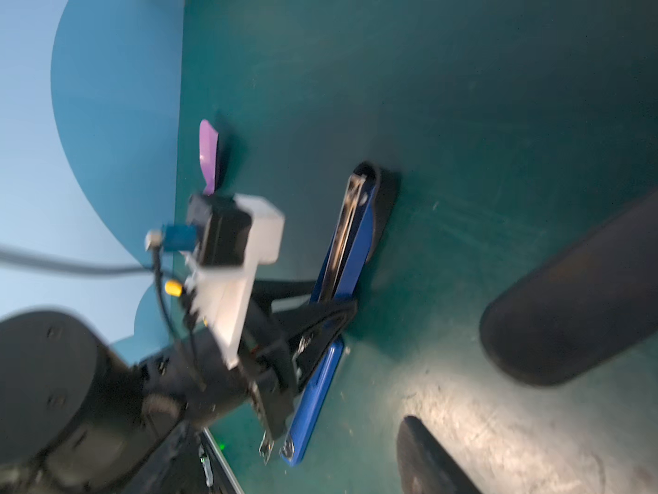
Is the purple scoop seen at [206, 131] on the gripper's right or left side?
I'd say left.

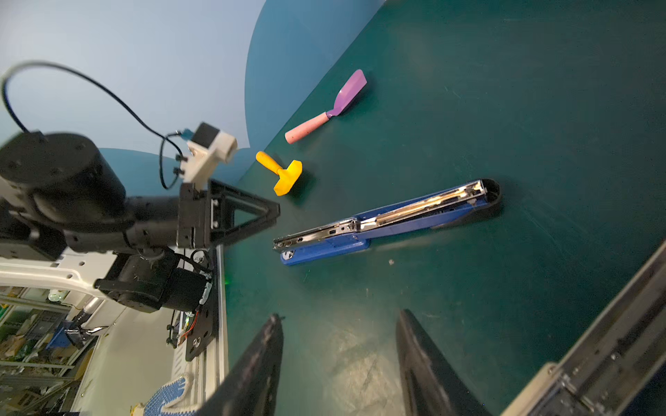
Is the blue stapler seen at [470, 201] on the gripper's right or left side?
I'd say right.

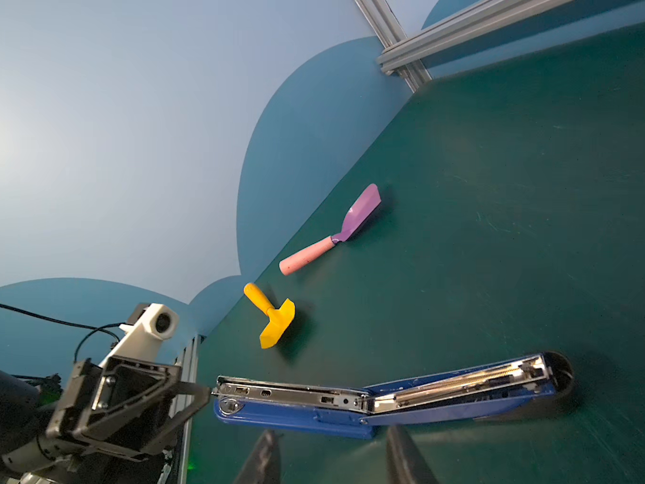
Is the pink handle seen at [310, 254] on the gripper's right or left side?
I'd say left.

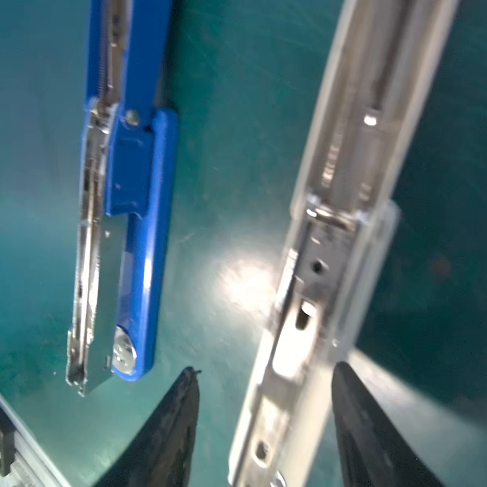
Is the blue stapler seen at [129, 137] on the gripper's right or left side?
I'd say left.

